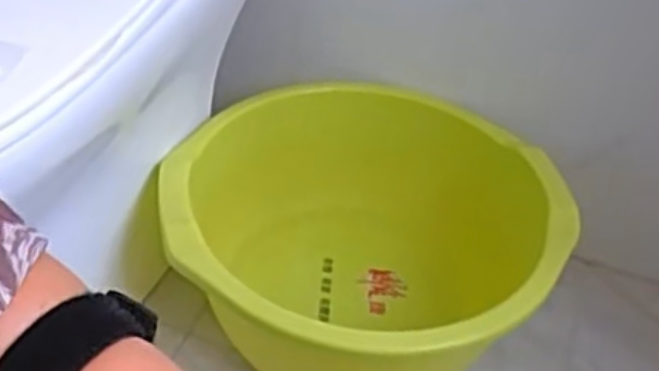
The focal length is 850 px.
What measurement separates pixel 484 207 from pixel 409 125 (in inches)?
5.13

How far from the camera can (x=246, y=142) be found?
104.5cm

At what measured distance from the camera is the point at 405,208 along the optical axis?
1.037m

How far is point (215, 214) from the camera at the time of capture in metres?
1.037

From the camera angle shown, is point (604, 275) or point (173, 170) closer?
point (173, 170)

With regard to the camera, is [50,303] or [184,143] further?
[184,143]

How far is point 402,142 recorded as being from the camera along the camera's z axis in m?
1.032

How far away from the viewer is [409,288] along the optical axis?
3.369ft

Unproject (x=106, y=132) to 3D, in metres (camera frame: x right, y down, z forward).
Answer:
(-0.210, -0.050, 0.795)

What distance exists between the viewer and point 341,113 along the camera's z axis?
1.035m

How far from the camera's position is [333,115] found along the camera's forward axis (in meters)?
1.037

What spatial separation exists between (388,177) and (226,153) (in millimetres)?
199

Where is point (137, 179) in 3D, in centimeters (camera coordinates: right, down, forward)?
(-19.9, -0.7, 87.8)

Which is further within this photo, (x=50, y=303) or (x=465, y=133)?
(x=465, y=133)

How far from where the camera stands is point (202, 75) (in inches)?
34.69

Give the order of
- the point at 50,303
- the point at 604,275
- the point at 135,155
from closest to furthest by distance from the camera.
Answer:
1. the point at 50,303
2. the point at 135,155
3. the point at 604,275

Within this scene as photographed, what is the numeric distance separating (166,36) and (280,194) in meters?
0.317

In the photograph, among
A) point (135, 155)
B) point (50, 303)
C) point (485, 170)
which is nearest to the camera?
point (50, 303)

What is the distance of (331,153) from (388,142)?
0.070 m

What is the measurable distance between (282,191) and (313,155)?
0.059 m

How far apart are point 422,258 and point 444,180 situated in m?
0.096

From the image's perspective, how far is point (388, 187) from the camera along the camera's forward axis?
3.417 ft

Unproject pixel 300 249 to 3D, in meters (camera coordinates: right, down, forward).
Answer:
(-0.036, 0.077, 1.038)
